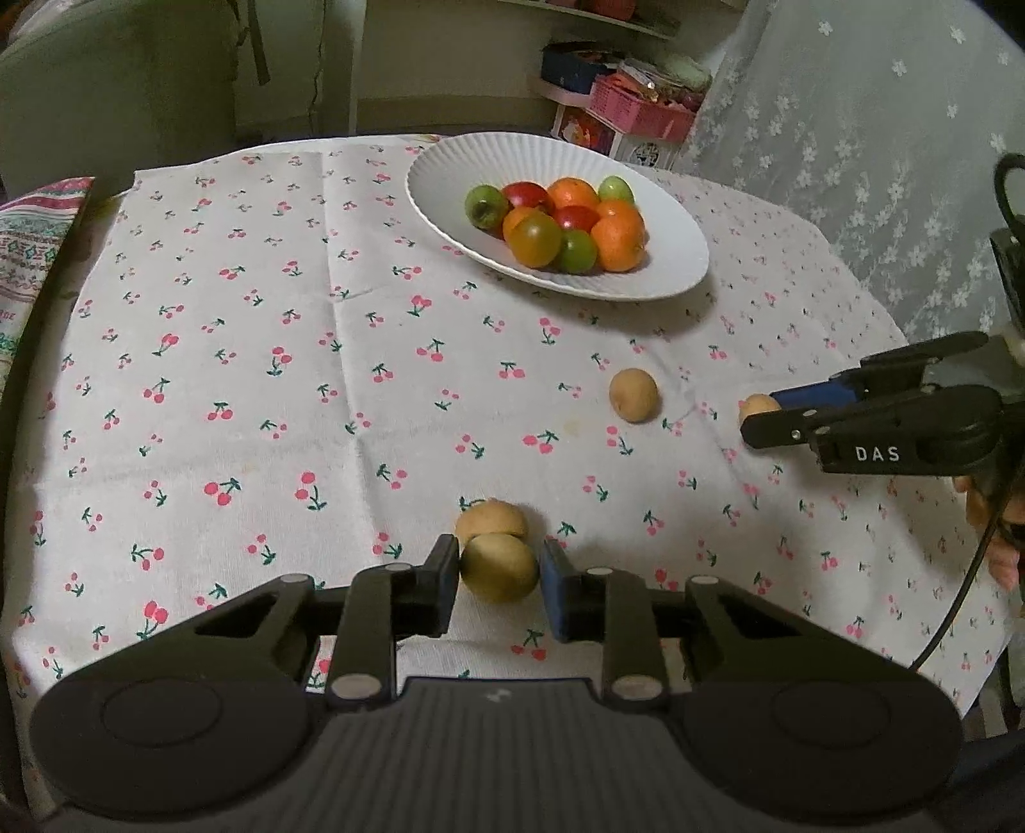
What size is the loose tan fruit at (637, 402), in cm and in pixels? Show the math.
Physical size ~ 3.0 cm
Endpoints: (623, 369), (646, 422)
Size in the image = sqrt((646 - 623)**2 + (422 - 369)**2) = 58 px
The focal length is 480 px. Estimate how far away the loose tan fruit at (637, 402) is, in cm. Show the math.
Distance from the camera = focal length * physical size / size in the image = 480 * 3.0 / 58 = 24.8 cm
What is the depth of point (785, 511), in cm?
23.5
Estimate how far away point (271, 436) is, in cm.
20.3
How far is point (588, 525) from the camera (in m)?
0.210
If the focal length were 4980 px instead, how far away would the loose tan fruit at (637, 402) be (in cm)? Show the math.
Distance from the camera = focal length * physical size / size in the image = 4980 * 3.0 / 58 = 257.6 cm
